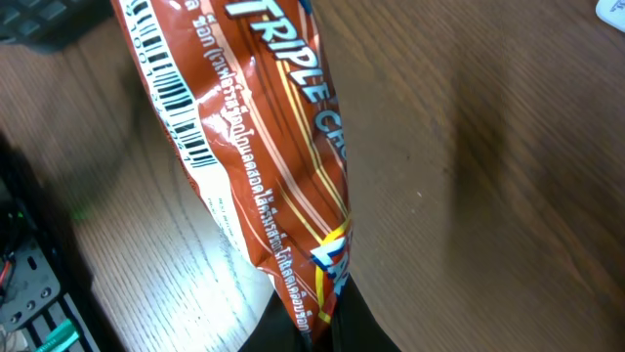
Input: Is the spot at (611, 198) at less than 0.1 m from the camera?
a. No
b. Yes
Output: a
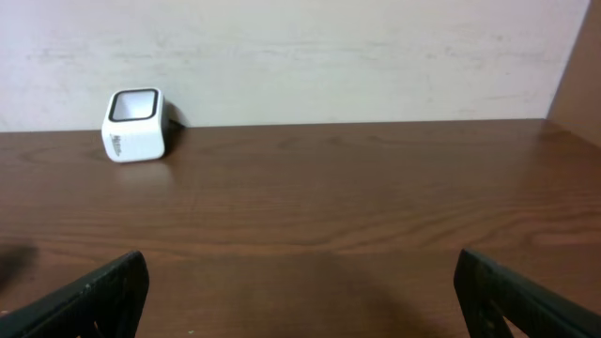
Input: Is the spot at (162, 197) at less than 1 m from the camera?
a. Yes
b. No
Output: a
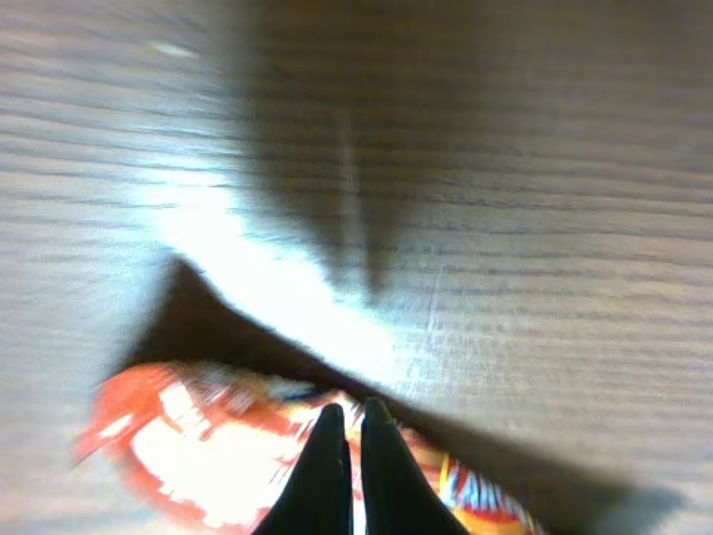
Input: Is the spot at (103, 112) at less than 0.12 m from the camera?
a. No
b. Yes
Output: b
